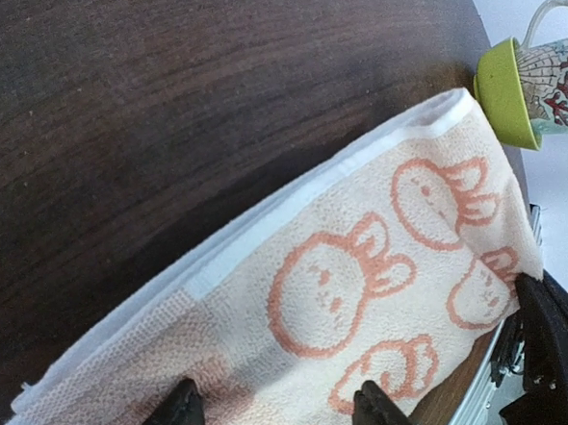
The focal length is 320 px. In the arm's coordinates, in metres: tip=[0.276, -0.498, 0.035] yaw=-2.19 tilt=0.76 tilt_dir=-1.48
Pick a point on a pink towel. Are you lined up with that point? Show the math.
Pink towel: pixel (370, 270)
Where the gripper would land if lowered straight down: (270, 392)
Error right in the picture ≈ 0.041 m
Error up in the picture ≈ 0.039 m
Picture right, in the arm's axes = (cos(yaw), sin(yaw)) = (cos(-2.19), sin(-2.19)) = (-0.580, -0.814)
Picture up, in the arm's axes = (-sin(yaw), cos(yaw)) = (0.814, -0.580)
Move = error right × picture right + error up × picture up = 0.041 × (-0.580, -0.814) + 0.039 × (0.814, -0.580) = (0.008, -0.056) m
Target = tip + move = (0.276, -0.498) + (0.008, -0.056) = (0.284, -0.554) m
Distance to move = √(0.008² + (-0.056)²) = 0.057 m
Lined up (within 0.02 m)? 0.057 ≥ 0.02, so no
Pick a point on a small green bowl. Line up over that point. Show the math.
Small green bowl: pixel (499, 92)
Where the gripper would land if lowered straight down: (270, 392)
Error right in the picture ≈ 0.218 m
Error up in the picture ≈ 0.174 m
Picture right, in the arm's axes = (cos(yaw), sin(yaw)) = (cos(-2.19), sin(-2.19)) = (-0.580, -0.814)
Picture up, in the arm's axes = (-sin(yaw), cos(yaw)) = (0.814, -0.580)
Move = error right × picture right + error up × picture up = 0.218 × (-0.580, -0.814) + 0.174 × (0.814, -0.580) = (0.015, -0.278) m
Target = tip + move = (0.276, -0.498) + (0.015, -0.278) = (0.291, -0.776) m
Distance to move = √(0.015² + (-0.278)²) = 0.278 m
Lined up already (within 0.02 m)? 0.278 ≥ 0.02, so no
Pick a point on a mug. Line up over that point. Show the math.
Mug: pixel (524, 83)
Where the gripper would land if lowered straight down: (270, 392)
Error right in the picture ≈ 0.226 m
Error up in the picture ≈ 0.181 m
Picture right, in the arm's axes = (cos(yaw), sin(yaw)) = (cos(-2.19), sin(-2.19)) = (-0.580, -0.814)
Picture up, in the arm's axes = (-sin(yaw), cos(yaw)) = (0.814, -0.580)
Move = error right × picture right + error up × picture up = 0.226 × (-0.580, -0.814) + 0.181 × (0.814, -0.580) = (0.016, -0.289) m
Target = tip + move = (0.276, -0.498) + (0.016, -0.289) = (0.292, -0.787) m
Distance to move = √(0.016² + (-0.289)²) = 0.289 m
Lined up already (within 0.02 m)? 0.289 ≥ 0.02, so no
